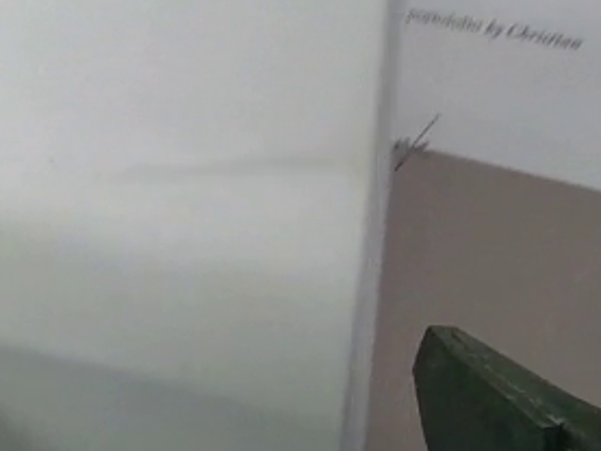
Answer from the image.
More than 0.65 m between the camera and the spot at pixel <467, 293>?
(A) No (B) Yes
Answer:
A
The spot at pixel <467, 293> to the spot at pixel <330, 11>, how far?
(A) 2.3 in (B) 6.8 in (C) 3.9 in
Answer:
B
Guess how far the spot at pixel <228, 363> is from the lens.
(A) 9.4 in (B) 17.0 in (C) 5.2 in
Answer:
C
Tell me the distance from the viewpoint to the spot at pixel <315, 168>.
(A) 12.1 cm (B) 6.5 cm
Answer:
A
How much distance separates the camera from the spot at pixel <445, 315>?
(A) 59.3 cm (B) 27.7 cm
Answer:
B
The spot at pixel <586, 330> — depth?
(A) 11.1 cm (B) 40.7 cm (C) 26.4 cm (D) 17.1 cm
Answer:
C
